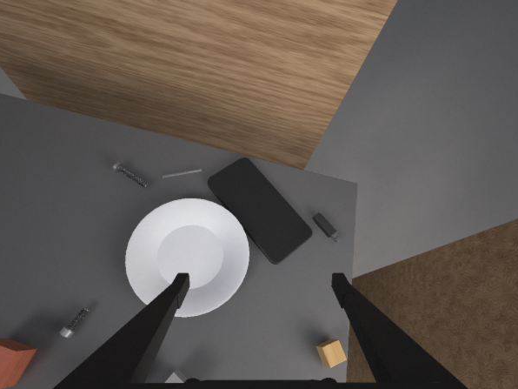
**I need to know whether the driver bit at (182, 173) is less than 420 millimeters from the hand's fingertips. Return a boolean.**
true

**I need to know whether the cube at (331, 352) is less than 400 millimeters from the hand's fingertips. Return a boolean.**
true

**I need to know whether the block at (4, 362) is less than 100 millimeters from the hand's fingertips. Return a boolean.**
false

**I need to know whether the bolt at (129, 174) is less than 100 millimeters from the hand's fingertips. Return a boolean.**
false

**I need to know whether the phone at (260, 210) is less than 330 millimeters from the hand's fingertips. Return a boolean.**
true

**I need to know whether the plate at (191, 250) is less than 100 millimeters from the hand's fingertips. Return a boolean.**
false

